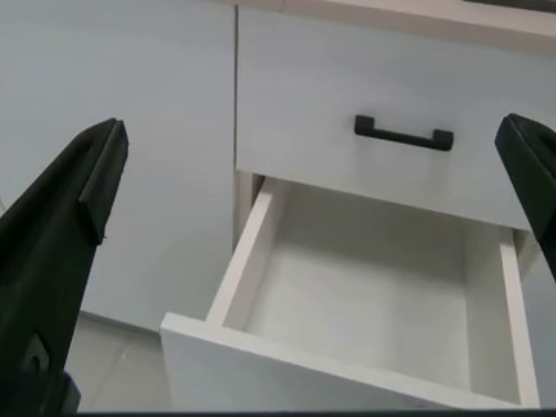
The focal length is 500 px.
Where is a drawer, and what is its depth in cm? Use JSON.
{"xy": [367, 315], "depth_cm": 67.8}
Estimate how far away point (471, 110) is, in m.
0.500
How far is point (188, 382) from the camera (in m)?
0.515
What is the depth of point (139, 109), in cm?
59.4
